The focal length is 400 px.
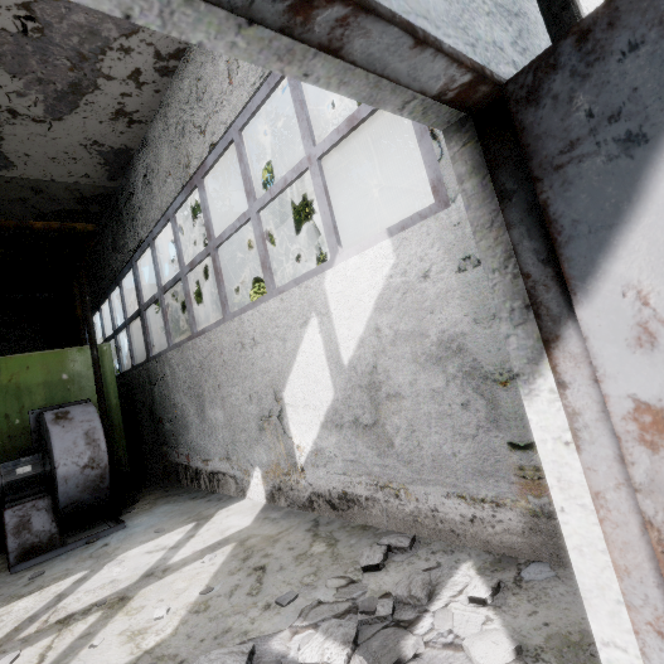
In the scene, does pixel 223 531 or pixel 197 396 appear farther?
pixel 197 396

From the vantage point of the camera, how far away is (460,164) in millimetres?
1065

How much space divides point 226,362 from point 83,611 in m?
3.22

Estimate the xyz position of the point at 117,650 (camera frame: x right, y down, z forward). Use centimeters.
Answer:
(-156, 229, 304)

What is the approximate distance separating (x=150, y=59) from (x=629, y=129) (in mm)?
7397

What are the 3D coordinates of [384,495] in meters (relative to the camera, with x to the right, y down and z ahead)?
(0.50, 1.55, 3.99)

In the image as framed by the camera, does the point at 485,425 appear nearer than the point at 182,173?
Yes

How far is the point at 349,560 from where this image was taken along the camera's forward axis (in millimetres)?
3596

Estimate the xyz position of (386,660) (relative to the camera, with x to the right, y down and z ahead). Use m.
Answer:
(0.27, 1.66, 2.17)

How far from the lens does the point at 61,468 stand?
5570 mm

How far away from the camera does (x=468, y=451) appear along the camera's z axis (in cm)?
325

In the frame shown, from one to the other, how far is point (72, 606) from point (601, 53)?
5327 mm

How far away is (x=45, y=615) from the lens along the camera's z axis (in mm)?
3854

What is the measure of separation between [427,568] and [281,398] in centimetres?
256

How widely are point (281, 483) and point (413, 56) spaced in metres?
5.31

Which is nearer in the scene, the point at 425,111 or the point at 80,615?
the point at 425,111

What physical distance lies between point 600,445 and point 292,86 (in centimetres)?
461

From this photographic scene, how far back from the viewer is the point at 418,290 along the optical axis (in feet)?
11.1

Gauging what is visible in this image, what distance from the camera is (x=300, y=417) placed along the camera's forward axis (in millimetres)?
4869

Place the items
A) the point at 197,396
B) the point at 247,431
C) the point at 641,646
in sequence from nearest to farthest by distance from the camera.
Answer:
the point at 641,646 → the point at 247,431 → the point at 197,396

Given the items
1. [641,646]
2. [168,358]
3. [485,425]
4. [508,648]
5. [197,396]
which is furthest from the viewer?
[168,358]

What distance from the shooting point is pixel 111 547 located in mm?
5353

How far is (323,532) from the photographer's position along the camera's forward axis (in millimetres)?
4297
